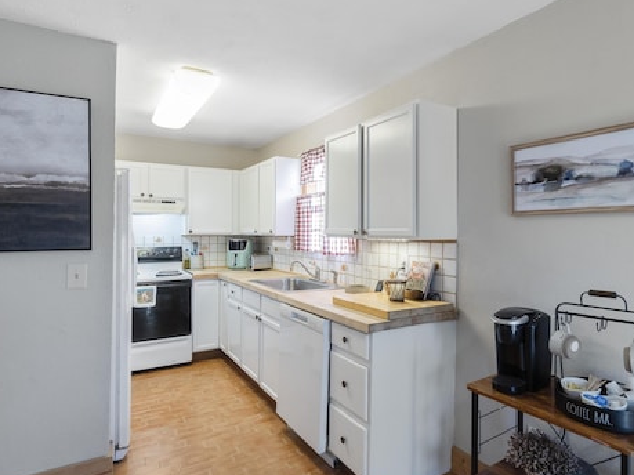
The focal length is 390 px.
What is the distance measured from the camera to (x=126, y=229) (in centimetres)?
248

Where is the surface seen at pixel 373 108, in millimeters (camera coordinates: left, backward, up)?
(-435, -2897, 973)

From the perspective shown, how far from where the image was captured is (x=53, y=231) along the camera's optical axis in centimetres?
215

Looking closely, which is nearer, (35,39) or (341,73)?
(35,39)

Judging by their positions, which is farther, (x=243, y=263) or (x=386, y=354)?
(x=243, y=263)

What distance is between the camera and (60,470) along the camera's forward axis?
217cm

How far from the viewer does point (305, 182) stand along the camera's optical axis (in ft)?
12.4

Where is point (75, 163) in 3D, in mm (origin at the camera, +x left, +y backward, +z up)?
(1280, -2183, 397)

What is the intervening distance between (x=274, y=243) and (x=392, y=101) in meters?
2.38

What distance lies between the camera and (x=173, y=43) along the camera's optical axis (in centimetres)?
226

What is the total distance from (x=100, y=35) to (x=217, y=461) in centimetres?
251

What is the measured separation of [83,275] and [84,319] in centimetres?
24

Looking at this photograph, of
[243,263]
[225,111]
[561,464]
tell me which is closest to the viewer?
[561,464]

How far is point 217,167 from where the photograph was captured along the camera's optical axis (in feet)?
16.1

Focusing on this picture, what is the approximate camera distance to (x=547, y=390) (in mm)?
1586

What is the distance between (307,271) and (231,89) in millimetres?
1767

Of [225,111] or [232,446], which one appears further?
[225,111]

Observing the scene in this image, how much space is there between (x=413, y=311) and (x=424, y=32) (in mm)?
1488

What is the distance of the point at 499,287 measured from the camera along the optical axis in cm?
195

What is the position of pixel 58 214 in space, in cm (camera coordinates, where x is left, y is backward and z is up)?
(135, -216, 12)

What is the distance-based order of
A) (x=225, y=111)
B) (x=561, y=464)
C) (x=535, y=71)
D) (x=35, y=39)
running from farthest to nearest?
(x=225, y=111)
(x=35, y=39)
(x=535, y=71)
(x=561, y=464)

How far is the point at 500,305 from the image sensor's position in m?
1.94

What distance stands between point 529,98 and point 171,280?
11.2ft
